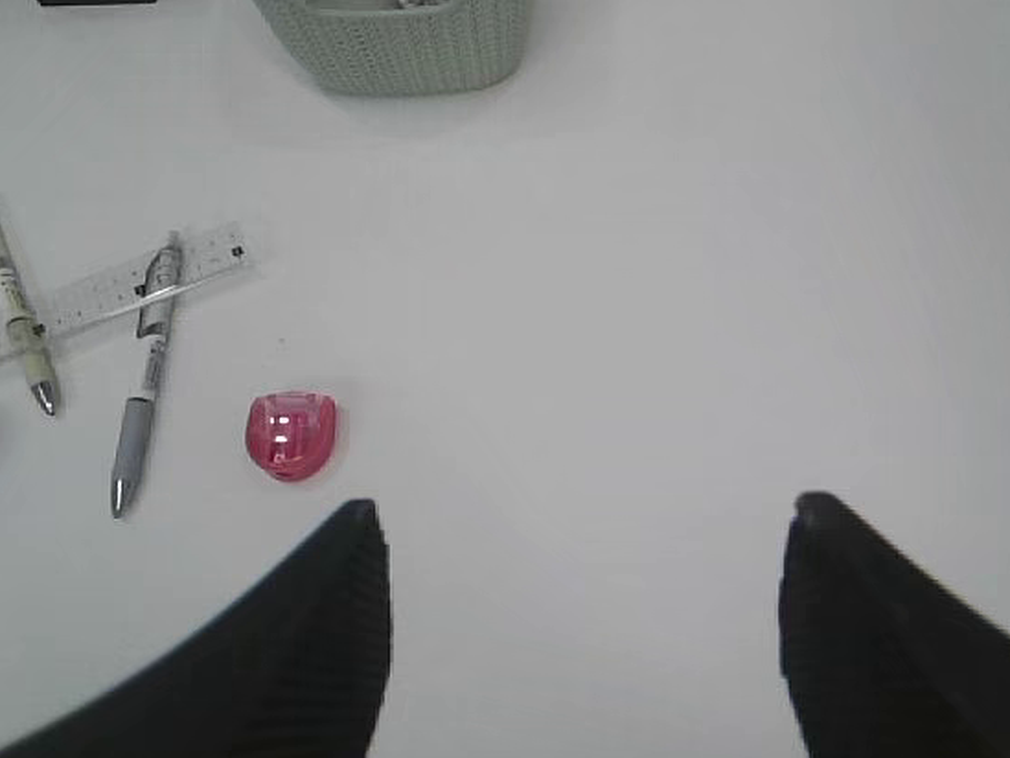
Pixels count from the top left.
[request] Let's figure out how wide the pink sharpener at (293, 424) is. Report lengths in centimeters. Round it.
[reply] 4 cm
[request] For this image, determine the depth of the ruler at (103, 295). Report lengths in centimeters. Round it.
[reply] 46 cm
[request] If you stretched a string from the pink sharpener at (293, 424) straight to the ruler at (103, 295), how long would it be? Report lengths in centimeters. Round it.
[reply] 13 cm
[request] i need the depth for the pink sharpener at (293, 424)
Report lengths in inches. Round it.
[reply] 16 in
